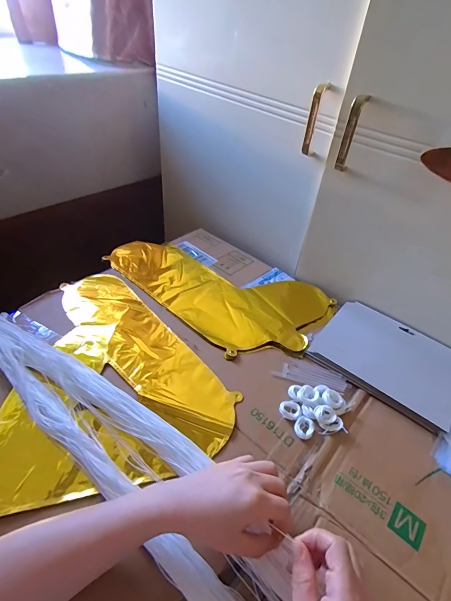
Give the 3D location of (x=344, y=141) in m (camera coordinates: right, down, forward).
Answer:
(0.174, -0.233, 0.492)

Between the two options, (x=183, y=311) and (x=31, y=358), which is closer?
(x=31, y=358)

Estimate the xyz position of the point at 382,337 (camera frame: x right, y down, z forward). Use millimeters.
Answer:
(260, 62, 558)

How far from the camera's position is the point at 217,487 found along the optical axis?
0.308 metres

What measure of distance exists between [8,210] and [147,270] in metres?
0.581

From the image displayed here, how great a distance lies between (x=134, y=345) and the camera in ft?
1.662

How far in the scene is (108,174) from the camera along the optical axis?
1161mm

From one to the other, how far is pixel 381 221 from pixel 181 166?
59.2 centimetres

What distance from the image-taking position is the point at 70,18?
101.5cm

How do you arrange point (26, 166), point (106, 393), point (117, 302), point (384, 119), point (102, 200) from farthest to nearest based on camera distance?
point (102, 200) > point (26, 166) > point (117, 302) > point (384, 119) > point (106, 393)

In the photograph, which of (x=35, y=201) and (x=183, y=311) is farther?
(x=35, y=201)

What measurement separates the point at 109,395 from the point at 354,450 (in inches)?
12.47

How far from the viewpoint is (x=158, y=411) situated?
1.447 feet

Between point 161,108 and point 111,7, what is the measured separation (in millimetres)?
327

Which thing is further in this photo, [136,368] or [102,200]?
[102,200]

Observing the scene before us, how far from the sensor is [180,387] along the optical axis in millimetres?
463

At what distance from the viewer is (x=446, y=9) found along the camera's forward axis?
542mm

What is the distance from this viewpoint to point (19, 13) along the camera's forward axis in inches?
46.54

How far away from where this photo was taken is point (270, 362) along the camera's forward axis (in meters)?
0.509

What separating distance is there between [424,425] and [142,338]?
1.374 feet

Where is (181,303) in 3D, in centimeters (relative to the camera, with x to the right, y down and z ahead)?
(-7.9, 0.5, 59.6)

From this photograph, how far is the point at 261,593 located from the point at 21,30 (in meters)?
1.713

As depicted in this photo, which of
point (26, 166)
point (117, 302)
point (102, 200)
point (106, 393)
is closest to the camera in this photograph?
point (106, 393)
